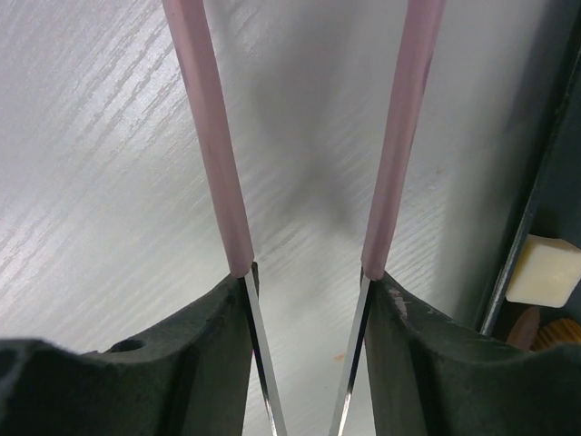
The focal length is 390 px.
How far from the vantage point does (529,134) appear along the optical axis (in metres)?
0.14

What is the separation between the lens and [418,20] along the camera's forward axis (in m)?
0.12

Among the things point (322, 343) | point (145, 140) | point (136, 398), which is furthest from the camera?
point (322, 343)

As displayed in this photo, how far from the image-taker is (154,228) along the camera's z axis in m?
0.15

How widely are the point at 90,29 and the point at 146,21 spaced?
0.02 meters

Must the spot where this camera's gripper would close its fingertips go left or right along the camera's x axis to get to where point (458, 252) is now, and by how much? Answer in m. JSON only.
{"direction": "right", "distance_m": 0.065}

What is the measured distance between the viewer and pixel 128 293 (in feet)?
0.55

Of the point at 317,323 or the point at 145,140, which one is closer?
the point at 145,140

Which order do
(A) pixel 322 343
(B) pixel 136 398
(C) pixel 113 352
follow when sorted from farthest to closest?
(A) pixel 322 343 → (C) pixel 113 352 → (B) pixel 136 398

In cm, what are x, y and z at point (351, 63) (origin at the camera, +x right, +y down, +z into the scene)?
(2.0, -5.0, 12.6)

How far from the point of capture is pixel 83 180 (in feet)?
0.47

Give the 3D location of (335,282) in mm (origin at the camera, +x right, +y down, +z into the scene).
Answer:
(20, 28, 169)

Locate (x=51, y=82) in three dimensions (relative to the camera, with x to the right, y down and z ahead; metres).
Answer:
(-0.075, -0.043, 0.127)

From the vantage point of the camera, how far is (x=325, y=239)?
158 mm

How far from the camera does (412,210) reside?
153mm

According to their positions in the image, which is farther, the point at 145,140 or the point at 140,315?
the point at 140,315

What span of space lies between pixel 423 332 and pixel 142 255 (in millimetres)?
117

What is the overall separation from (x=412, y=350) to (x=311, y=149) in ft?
0.28

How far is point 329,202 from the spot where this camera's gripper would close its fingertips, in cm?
2.6

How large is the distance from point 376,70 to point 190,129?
0.07m

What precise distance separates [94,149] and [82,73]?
2.5 centimetres

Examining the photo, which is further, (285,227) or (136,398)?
(285,227)

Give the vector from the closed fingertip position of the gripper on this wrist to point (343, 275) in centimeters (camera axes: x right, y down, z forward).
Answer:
(1.6, 0.6, 1.8)

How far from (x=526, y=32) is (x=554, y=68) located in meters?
0.02

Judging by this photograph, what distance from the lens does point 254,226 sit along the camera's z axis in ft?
0.51

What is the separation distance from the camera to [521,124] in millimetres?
137

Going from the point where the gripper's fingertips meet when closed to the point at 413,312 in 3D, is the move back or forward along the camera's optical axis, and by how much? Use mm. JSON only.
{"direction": "back", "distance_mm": 57}
